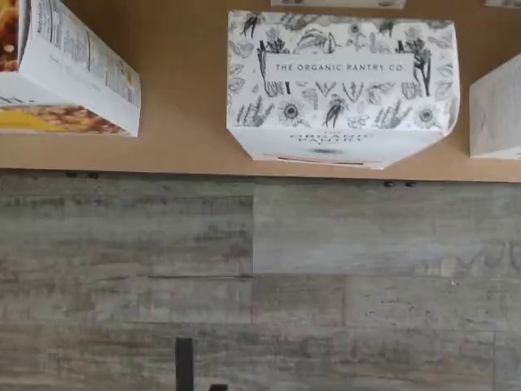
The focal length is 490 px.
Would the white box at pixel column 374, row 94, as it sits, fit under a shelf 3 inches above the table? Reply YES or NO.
NO
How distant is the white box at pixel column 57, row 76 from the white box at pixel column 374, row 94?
Measured point to point, the white box at pixel column 374, row 94 and the white box at pixel column 57, row 76 are 7.2 inches apart.
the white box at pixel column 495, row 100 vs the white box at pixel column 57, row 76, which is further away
Between the white box at pixel column 495, row 100 and the white box at pixel column 57, row 76, the one lying at greater depth is the white box at pixel column 495, row 100.
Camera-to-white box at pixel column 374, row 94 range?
By my estimate, the white box at pixel column 374, row 94 is 10.1 inches from the camera.
